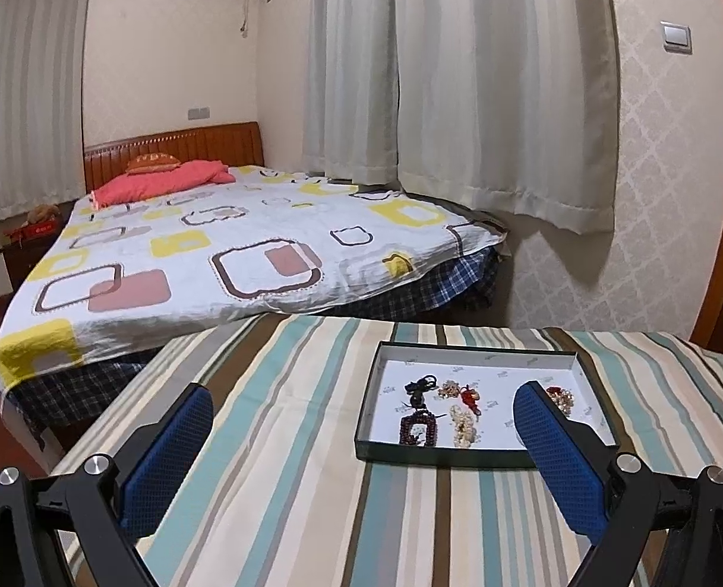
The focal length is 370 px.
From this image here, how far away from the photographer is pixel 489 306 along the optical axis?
4.260 ft

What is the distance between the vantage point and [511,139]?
0.988m

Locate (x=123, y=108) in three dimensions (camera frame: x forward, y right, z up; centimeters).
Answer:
(192.8, -168.6, 129.1)

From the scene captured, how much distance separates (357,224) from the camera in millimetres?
1111

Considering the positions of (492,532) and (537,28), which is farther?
(537,28)

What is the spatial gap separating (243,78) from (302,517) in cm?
297.5

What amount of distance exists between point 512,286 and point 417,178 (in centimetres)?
54.2

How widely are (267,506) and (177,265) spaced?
2.177 ft

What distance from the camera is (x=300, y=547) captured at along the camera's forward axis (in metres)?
0.289

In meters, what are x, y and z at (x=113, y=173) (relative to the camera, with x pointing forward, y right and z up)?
(2.019, -1.733, 0.822)

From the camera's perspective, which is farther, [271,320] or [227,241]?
[227,241]

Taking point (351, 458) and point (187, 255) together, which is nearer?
point (351, 458)

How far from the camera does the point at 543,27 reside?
2.393ft

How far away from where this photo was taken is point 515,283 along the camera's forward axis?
1211 mm

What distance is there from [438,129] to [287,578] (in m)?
1.284

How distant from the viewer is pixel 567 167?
2.754 ft

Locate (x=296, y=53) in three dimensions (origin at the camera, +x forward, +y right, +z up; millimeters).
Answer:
(1972, -423, 1546)

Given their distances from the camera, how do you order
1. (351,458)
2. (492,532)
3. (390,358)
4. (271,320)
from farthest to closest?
1. (271,320)
2. (390,358)
3. (351,458)
4. (492,532)

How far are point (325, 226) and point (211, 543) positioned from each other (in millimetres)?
926

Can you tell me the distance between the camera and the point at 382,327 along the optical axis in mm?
683

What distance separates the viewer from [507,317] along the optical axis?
1286 millimetres

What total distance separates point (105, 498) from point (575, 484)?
10.9 cm

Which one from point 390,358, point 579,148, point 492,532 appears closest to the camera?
point 492,532
